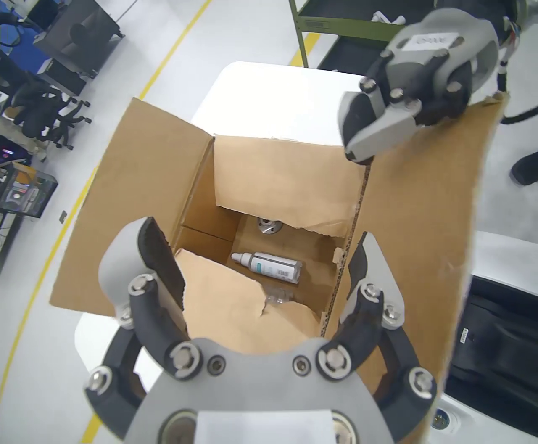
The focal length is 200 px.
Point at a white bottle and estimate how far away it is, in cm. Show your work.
Pixel: (269, 265)
Edges: (263, 275), (268, 254)
Size in the image = sqrt((268 - 263)^2 + (275 - 254)^2) = 22 px
Actual size: about 4.0 cm
Depth = focal length * actual size / size in the image = 200 * 4.0 / 22 = 36.4 cm
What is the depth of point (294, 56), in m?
1.355
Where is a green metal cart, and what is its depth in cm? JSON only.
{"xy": [335, 21], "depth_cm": 68.1}
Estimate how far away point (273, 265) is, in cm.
36.6
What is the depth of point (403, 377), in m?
0.064
